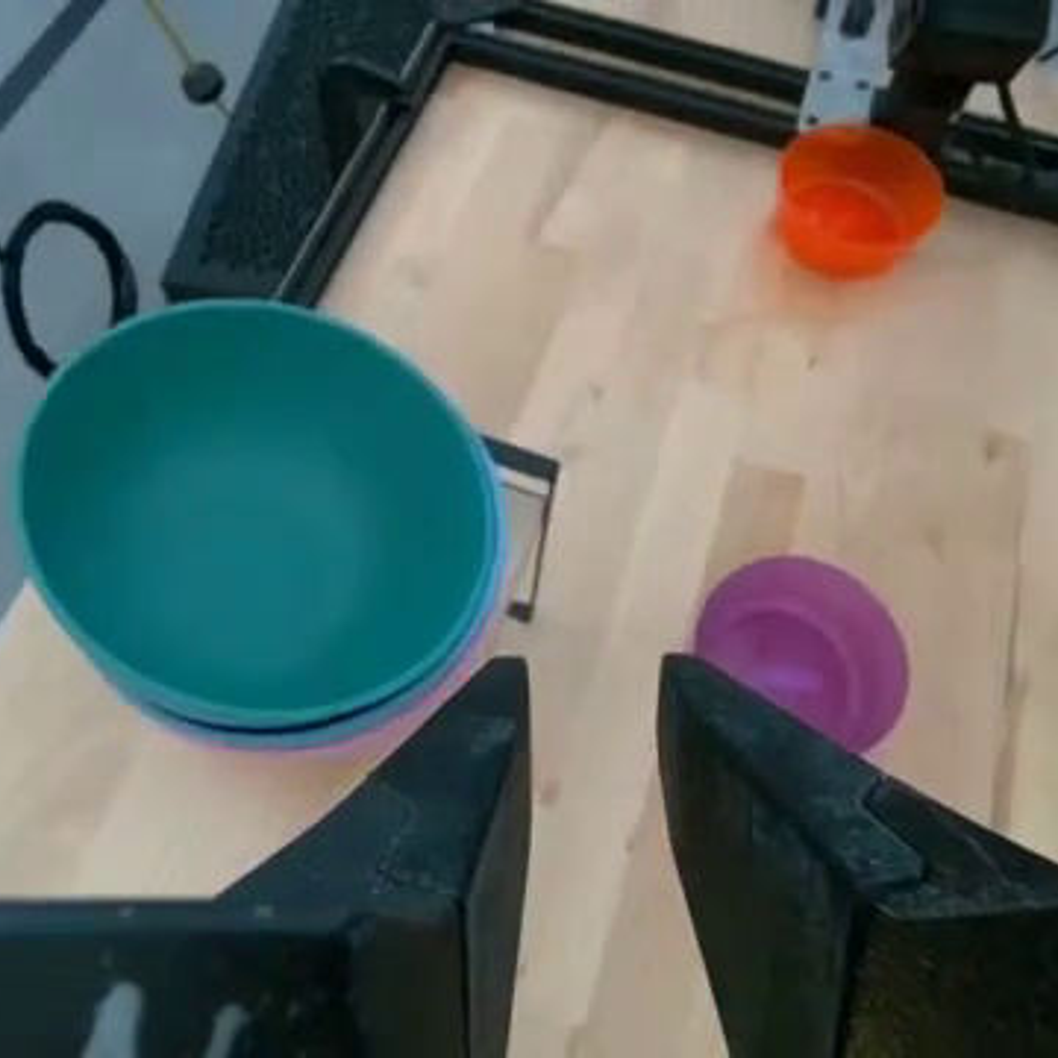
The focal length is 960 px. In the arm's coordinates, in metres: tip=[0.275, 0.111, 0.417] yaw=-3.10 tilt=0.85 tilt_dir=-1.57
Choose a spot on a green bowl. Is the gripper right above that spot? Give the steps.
Green bowl: at (260, 533)
Going straight down, the gripper lands at: (510, 974)
Gap right in the image ≈ -0.095 m
Gap up in the image ≈ 0.126 m
Image right, in the arm's axes = (cos(yaw), sin(yaw)) = (cos(-3.10), sin(-3.10)) = (-0.999, -0.042)
Image up, in the arm's axes = (-sin(yaw), cos(yaw)) = (0.042, -0.999)
Move = gap right × image right + gap up × image up = -0.095 × (-0.999, -0.042) + 0.126 × (0.042, -0.999) = (0.100, -0.122) m
New position = tip + move = (0.275, 0.111) + (0.100, -0.122) = (0.375, -0.011) m
Length of the move = √(0.100² + (-0.122)²) = 0.158 m
Lined up (within 0.02 m)? 0.158 ≥ 0.02, so no
